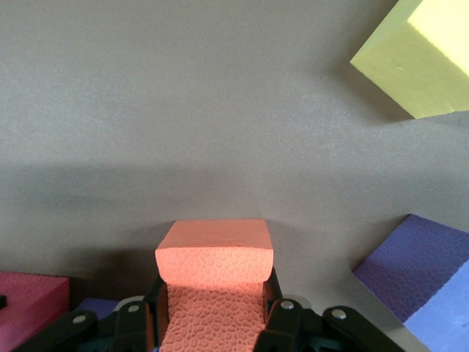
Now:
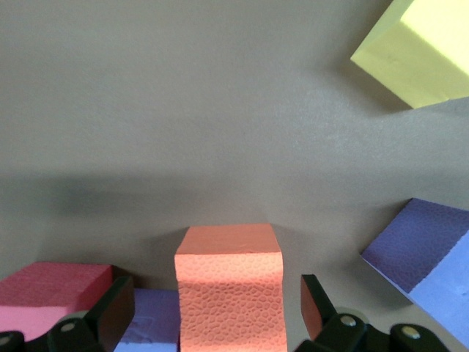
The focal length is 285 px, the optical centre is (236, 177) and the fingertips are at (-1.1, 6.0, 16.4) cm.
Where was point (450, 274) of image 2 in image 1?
[449, 302]
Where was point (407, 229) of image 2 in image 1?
[404, 249]
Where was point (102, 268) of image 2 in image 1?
[58, 281]
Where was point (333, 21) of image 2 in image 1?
[332, 21]
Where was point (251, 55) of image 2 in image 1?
[243, 53]
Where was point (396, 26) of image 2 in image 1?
[402, 28]
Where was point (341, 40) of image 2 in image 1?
[341, 42]
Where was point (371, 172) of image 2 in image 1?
[367, 184]
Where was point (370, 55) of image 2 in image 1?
[372, 59]
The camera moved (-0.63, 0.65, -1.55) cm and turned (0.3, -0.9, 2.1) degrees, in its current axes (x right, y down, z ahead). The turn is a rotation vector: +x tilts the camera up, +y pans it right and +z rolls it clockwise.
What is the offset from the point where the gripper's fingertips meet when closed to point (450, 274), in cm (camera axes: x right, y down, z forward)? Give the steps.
Match in image 1: (449, 302)
Lens distortion: small
Corrected for the turn = (449, 302) rotated by (-0.3, 0.9, -2.1) degrees = (461, 297)
Disparity in y = 297 - 274 = 23 px
Pixels from centre = 297 - 177 = 120 px
Depth = (focal length · move down - pixels from centre · move ahead) / disparity = (285 · 0.65 - 120 · (-1.55)) / 23 = (185.25 - (-186)) / 23 = 371.25 / 23 = 16.1 cm
Right of the camera ≈ 12.3 cm
Down from the camera ≈ 5.5 cm
Offset = (right, down, depth) - fingertips = (12.3, 5.5, 16.1) - (-1.1, 6.0, 16.4) = (13.4, -0.5, -0.3) cm
Would closing now pinch that exact spot? no
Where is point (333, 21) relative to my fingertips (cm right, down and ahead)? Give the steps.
Match in image 1: (332, 21)
Lens distortion: small
Corrected for the turn = (332, 21) rotated by (-0.3, 0.9, -2.1) degrees = (331, 19)
Disparity in x = 331 - 333 = -2 px, too small to triangulate
Estimated depth ≈ 20.1 cm
Right of the camera = (x - centre x) · depth / focal length = (333 - 236) · 20.1 / 285 = 6.8 cm
Down from the camera = (y - centre y) · depth / focal length = (21 - 177) · 20.1 / 285 = -11.0 cm
Offset = (right, down, depth) - fingertips = (6.8, -11.0, 20.1) - (-1.1, 6.0, 16.4) = (7.9, -17.0, 3.7) cm
Would closing now pinch that exact spot? no
